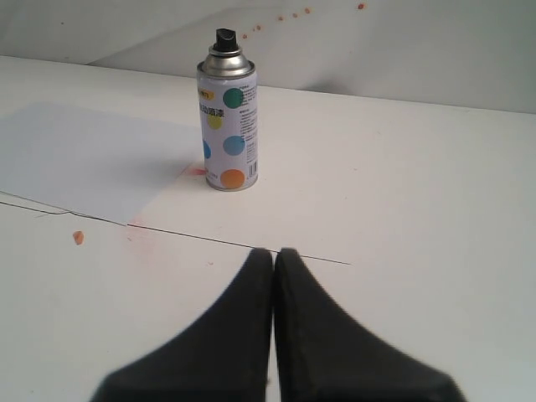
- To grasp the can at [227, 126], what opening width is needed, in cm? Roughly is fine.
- about 6 cm
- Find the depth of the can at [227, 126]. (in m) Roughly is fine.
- about 0.42 m
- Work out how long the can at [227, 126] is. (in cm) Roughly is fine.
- about 17 cm
